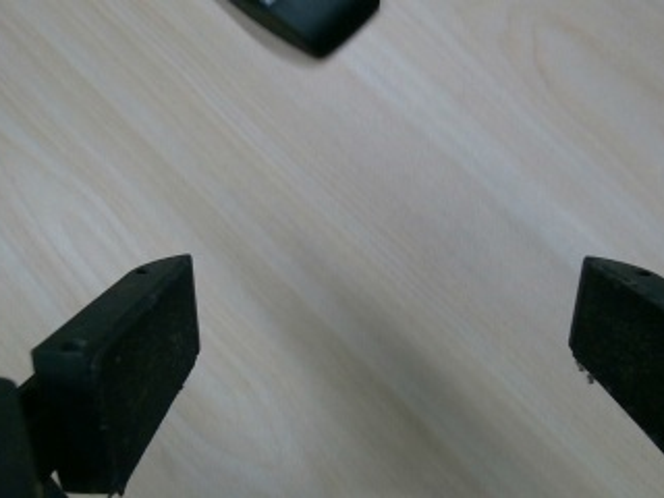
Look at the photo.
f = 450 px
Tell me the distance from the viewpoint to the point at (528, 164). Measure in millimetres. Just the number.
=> 176
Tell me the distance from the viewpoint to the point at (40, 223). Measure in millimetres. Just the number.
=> 181
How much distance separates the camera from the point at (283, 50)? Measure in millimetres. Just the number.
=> 189
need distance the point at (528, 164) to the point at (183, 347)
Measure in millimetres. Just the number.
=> 147
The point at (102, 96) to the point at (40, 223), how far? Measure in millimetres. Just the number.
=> 57
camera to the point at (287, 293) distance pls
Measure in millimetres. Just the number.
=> 171
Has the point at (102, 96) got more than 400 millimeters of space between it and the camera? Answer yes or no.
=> no
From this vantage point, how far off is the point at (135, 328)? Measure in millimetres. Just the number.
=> 72
